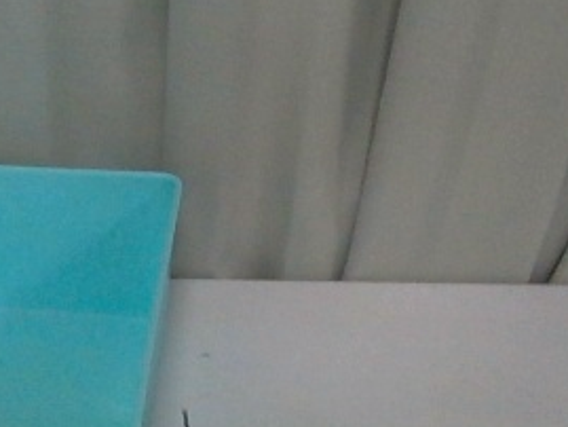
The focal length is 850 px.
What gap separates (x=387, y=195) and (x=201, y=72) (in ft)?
0.488

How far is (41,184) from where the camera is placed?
0.481 metres

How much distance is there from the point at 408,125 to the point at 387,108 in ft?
0.059

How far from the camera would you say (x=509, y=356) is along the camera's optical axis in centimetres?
54.8

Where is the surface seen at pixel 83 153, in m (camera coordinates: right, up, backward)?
(-0.126, 0.038, -0.521)

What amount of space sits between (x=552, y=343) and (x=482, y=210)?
0.312ft

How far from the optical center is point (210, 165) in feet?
1.756

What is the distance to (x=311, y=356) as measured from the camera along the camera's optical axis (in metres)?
0.525

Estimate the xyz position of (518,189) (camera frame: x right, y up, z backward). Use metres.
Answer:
(0.148, 0.015, -0.570)

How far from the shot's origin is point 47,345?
19.71 inches

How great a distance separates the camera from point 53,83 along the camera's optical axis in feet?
1.617

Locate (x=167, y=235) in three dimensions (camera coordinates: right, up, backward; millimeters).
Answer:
(-61, -12, -437)

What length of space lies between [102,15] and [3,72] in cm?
6.9

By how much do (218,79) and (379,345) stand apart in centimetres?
19.3

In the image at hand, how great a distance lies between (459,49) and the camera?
0.508 m

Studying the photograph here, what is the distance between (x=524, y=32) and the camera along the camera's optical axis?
50.9cm

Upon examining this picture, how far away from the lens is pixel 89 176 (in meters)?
0.479

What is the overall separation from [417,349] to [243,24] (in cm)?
22.7
